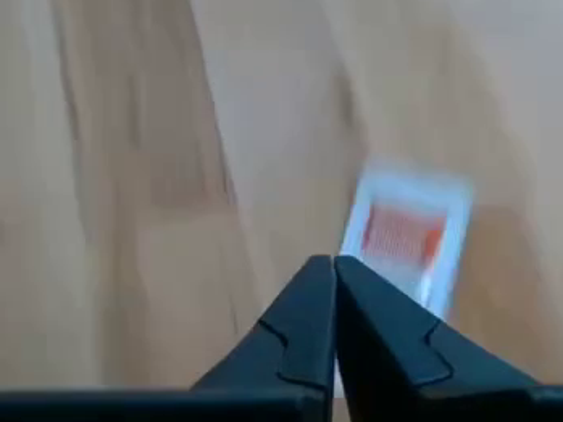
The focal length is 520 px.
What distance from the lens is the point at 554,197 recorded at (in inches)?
6.36

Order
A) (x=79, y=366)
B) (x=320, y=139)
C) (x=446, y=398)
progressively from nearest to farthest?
(x=446, y=398)
(x=79, y=366)
(x=320, y=139)

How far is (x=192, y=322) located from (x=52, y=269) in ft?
0.134

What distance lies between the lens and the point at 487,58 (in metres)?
0.174

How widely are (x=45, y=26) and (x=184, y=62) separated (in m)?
0.046

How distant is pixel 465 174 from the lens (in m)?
0.161

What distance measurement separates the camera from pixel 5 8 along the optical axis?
6.48 inches

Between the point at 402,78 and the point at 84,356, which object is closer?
the point at 84,356

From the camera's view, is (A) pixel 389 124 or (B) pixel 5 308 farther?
(A) pixel 389 124

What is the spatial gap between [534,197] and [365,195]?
0.175 feet

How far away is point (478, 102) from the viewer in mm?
169

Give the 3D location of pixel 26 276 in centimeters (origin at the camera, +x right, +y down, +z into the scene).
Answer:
(-6.9, 1.8, 14.2)

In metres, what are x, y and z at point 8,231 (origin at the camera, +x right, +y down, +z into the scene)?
(-0.075, 0.005, 0.145)

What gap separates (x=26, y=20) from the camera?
0.538 feet

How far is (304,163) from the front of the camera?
0.517ft

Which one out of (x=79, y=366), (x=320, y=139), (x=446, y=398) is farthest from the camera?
(x=320, y=139)

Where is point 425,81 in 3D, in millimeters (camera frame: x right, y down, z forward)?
(47, -43, 169)

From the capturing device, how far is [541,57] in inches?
6.96

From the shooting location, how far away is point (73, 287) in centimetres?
14.2

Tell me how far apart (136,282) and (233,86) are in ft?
0.218

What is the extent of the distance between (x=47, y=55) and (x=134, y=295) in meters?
0.081

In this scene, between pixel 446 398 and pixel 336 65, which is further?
pixel 336 65

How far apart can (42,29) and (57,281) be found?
0.081 meters
